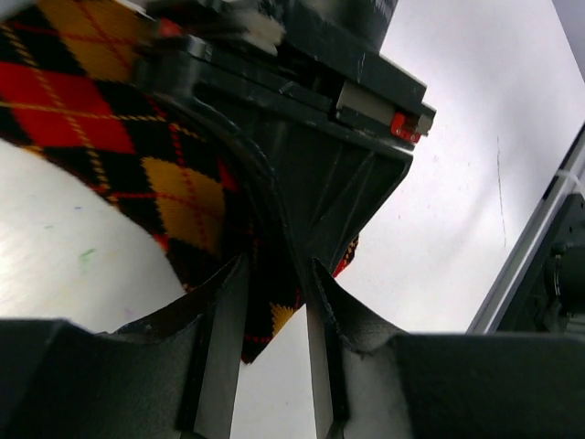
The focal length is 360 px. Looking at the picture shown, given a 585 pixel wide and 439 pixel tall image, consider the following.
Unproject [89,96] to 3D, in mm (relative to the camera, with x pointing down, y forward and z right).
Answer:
(-52, 148, -85)

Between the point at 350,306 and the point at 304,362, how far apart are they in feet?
0.40

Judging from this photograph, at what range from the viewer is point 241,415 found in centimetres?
17.9

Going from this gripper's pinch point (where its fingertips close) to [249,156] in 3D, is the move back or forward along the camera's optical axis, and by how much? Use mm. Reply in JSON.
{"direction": "back", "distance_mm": 35}

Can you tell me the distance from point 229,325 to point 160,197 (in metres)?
0.08

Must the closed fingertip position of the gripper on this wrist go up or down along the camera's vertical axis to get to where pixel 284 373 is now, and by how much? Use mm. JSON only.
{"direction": "down", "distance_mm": 64}

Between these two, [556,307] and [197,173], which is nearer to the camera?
[197,173]

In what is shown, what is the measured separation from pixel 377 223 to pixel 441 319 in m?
0.09

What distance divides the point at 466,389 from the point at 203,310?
6.8 cm

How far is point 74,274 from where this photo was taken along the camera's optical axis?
148 mm

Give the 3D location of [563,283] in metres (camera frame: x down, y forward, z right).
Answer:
(0.055, 0.312, 0.240)

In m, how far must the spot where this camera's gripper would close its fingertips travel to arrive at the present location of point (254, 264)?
0.02

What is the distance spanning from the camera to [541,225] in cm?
34.1

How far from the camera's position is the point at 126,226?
15.9 cm

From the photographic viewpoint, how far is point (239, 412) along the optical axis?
0.18 meters

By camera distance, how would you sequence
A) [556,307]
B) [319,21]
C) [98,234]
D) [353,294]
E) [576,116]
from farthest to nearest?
[576,116], [556,307], [353,294], [98,234], [319,21]

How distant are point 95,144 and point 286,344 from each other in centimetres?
13.5

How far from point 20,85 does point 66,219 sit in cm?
5.5

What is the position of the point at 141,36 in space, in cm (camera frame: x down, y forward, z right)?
(-8.2, 15.7, -6.6)

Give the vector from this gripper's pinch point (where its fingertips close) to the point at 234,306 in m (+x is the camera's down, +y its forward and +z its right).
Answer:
(0.008, -0.040, -0.011)

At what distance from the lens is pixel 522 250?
324 mm

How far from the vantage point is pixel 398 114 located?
133 mm

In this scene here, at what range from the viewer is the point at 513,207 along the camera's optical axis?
0.32 m

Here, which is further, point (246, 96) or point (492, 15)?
point (492, 15)

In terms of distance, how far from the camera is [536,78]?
0.37 metres

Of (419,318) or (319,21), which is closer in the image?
(319,21)

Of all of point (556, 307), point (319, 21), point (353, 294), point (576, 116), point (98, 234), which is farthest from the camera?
point (576, 116)
